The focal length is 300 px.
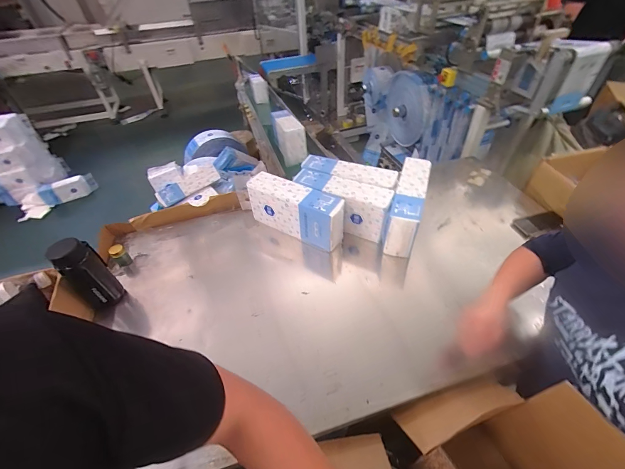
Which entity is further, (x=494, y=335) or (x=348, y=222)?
(x=348, y=222)

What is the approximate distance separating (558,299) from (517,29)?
143.3 cm

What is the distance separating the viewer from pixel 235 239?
1053 millimetres

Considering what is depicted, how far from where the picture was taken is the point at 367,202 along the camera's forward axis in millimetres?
895

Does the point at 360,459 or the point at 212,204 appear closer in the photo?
the point at 360,459

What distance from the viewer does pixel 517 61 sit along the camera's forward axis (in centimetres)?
122.3

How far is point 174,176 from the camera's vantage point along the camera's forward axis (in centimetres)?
153.4

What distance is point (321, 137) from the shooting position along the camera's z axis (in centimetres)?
265.8

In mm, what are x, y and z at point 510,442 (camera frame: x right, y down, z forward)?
(510, 536, 775)

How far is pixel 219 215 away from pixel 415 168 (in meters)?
0.704

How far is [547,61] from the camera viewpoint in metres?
1.124

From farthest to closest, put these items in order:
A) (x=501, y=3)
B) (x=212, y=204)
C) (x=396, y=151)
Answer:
(x=396, y=151), (x=501, y=3), (x=212, y=204)

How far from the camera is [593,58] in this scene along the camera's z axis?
1.061m

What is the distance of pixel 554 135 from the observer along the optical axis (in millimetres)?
1456

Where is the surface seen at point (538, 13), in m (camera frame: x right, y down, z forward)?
(1.012, -0.988, 1.341)

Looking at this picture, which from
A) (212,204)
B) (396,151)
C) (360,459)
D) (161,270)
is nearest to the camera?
(360,459)

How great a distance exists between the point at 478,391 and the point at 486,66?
145.5 cm

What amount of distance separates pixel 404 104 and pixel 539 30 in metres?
0.770

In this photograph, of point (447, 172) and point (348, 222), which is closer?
point (348, 222)

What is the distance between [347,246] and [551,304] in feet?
1.977

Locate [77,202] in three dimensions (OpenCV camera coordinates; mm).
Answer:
(-1766, -239, 2257)

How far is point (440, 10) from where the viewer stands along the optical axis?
1624 millimetres

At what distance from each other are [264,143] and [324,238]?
0.780m
